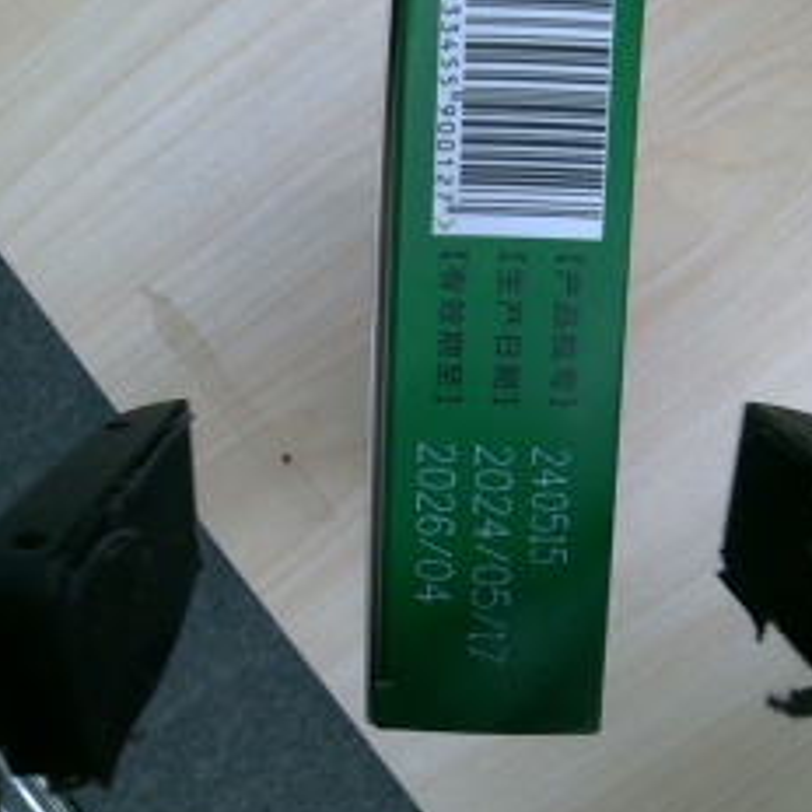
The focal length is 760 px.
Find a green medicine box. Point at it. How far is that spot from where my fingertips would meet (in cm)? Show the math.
Where the fingertips would meet: pixel (459, 460), depth: about 11.4 cm
Green medicine box: pixel (512, 131), depth: about 8.3 cm
Ahead = object depth - fingertip depth = 8.3 - 11.4 = -3.1 cm
Right of the fingertips: about 0.3 cm
Down from the fingertips: about -3.8 cm
Distance = sqrt(ahead^2 + right^2 + down^2) = sqrt((-3.1)^2 + 0.3^2 + (-3.8)^2) = 4.9 cm
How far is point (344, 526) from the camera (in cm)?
23.6
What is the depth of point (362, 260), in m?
0.23
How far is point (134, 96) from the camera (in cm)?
22.7
